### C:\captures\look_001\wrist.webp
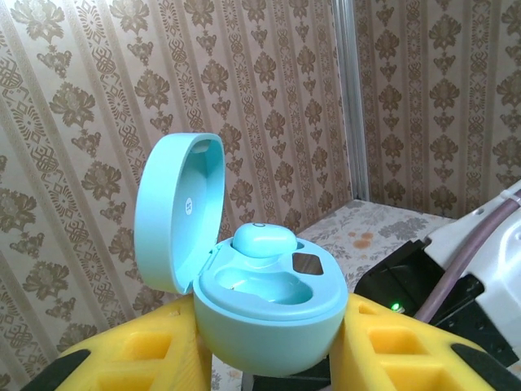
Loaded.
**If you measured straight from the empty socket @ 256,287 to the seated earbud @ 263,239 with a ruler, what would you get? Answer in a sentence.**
The distance of the empty socket @ 256,287 from the seated earbud @ 263,239 is about 1.6 cm.

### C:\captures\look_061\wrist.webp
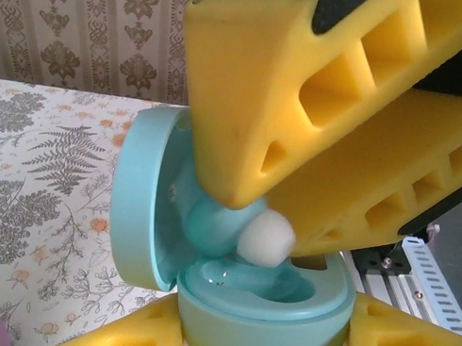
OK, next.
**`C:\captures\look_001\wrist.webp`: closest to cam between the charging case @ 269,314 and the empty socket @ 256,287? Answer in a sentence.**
Looking at the charging case @ 269,314 and the empty socket @ 256,287, the camera sits closer to the charging case.

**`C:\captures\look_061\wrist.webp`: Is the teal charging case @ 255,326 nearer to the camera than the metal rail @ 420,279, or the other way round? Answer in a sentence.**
Weighing the metal rail @ 420,279 against the teal charging case @ 255,326 for camera distance, the nearer is the teal charging case.

